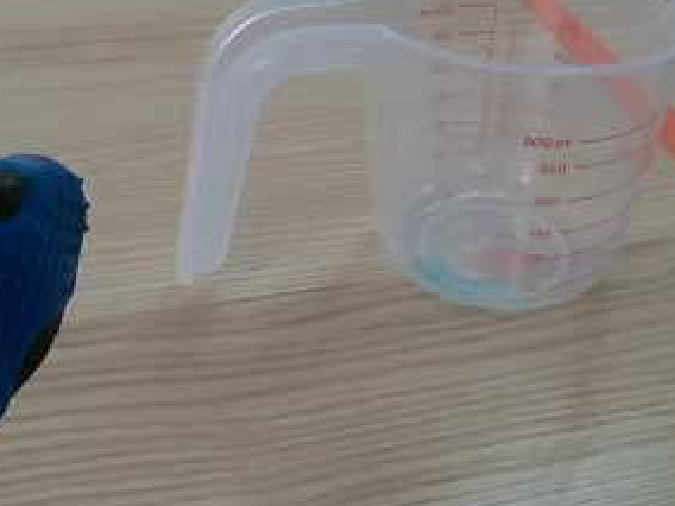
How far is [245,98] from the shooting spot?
23.6 cm

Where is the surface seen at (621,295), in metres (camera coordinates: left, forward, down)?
(-0.084, 0.274, 0.013)

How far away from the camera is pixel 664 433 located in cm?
23.2

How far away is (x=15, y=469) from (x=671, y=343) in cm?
17.3

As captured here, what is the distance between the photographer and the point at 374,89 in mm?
231

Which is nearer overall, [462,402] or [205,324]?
[462,402]

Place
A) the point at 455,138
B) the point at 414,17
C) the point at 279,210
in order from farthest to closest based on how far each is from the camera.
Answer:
the point at 279,210
the point at 414,17
the point at 455,138

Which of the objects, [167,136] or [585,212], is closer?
[585,212]

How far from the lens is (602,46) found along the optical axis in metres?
0.27

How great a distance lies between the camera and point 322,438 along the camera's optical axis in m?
0.23

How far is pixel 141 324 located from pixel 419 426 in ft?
0.27

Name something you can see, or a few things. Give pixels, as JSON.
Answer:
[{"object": "beaker", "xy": [519, 136]}]

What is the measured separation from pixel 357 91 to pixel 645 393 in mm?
179

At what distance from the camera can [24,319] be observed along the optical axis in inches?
3.98

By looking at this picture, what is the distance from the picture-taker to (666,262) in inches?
11.31

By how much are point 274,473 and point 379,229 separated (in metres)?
0.10

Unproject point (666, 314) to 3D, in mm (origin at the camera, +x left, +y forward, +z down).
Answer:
(-95, 267, 18)

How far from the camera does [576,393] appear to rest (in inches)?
9.54
